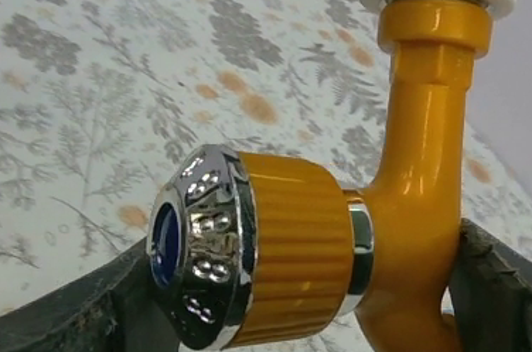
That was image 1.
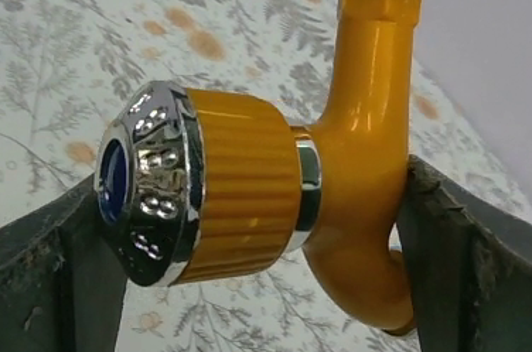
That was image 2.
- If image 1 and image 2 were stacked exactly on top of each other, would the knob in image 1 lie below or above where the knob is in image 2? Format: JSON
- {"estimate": "below"}
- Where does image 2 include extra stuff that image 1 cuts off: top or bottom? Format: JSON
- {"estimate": "bottom"}
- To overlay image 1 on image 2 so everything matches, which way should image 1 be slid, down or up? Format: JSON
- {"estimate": "up"}
